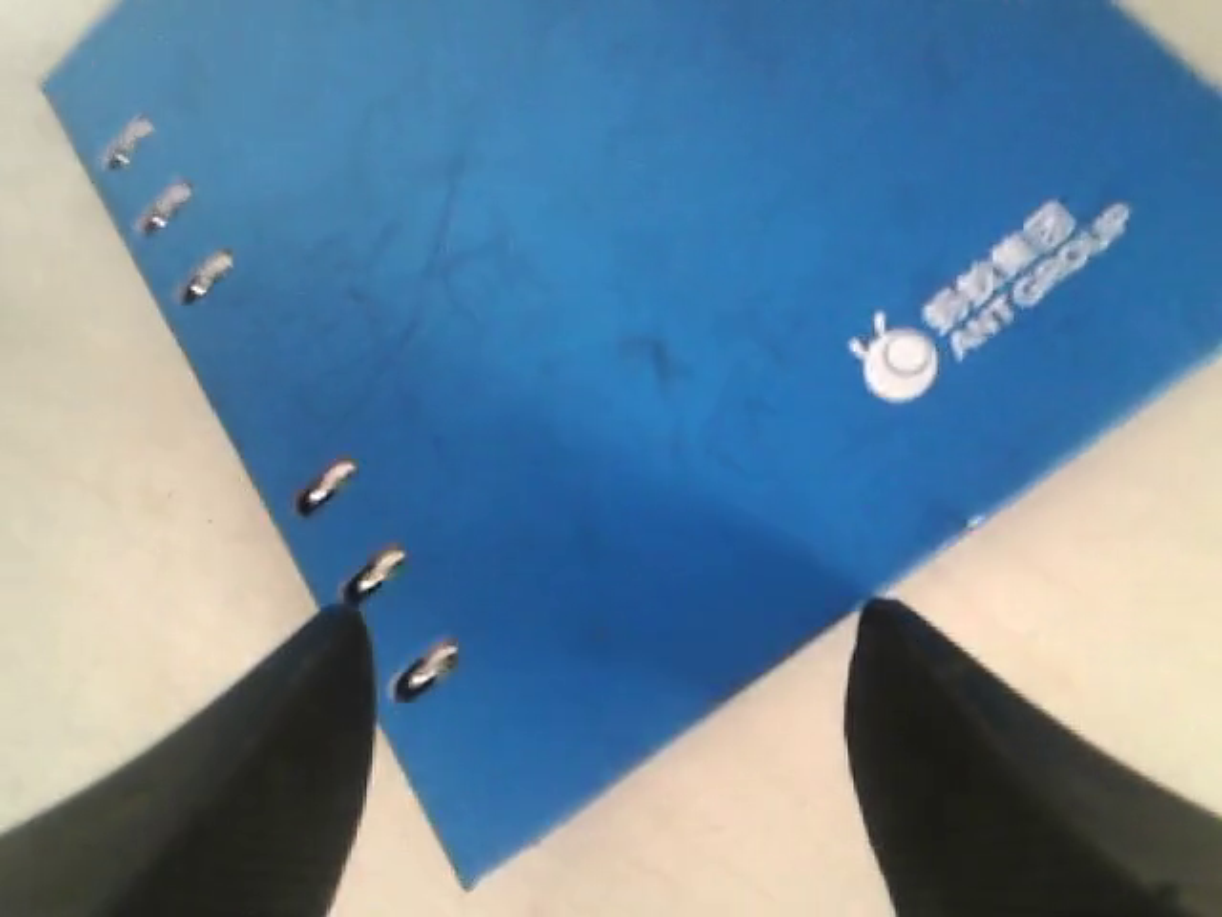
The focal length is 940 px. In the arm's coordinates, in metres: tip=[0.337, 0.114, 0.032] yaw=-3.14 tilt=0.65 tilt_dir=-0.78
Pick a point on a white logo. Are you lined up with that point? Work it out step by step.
White logo: pixel (896, 362)
Going straight down, the gripper lands at: (670, 644)
Offset right in the picture ≈ 0.032 m
Offset up in the picture ≈ 0.041 m
Picture right, in the arm's axes = (cos(yaw), sin(yaw)) = (cos(-3.14), sin(-3.14)) = (-1.000, -0.002)
Picture up, in the arm's axes = (-sin(yaw), cos(yaw)) = (0.002, -1.000)
Move = offset right · picture right + offset up · picture up = 0.032 · (-1.000, -0.002) + 0.041 · (0.002, -1.000) = (-0.032, -0.041) m
Target = tip + move = (0.337, 0.114) + (-0.032, -0.041) = (0.305, 0.073) m
Length of the move = √((-0.032)² + (-0.041)²) = 0.052 m
Lined up (within 0.02 m)? 0.052 ≥ 0.02, so no
